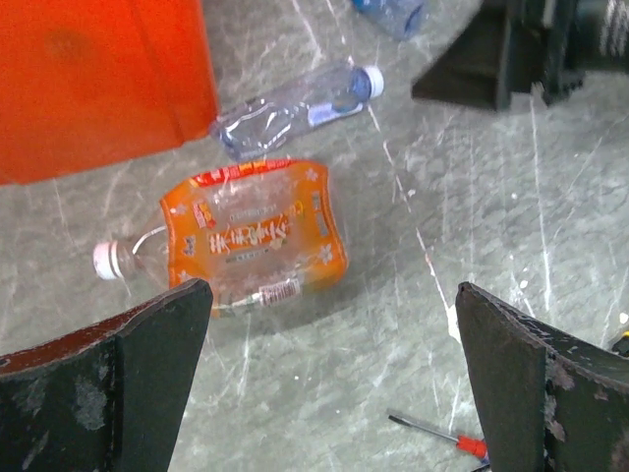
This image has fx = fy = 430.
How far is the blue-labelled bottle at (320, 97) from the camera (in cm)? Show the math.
Physical size ≈ 17.4 cm
Edge pixels: (222, 142), (380, 71)
Size in the image = √((380 - 222)² + (142 - 71)²) = 173 px
Depth = focal length · physical size / size in the image = 430 · 17.4 / 173 = 43.2 cm
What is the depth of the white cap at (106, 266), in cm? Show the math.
Physical size ≈ 3.0 cm
Edge pixels: (103, 242), (109, 280)
Size in the image = √((109 - 103)² + (280 - 242)²) = 38 px
Depth = focal length · physical size / size in the image = 430 · 3.0 / 38 = 33.9 cm
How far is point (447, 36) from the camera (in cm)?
50.6
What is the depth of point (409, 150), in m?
0.45
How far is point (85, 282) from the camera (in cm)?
36.2
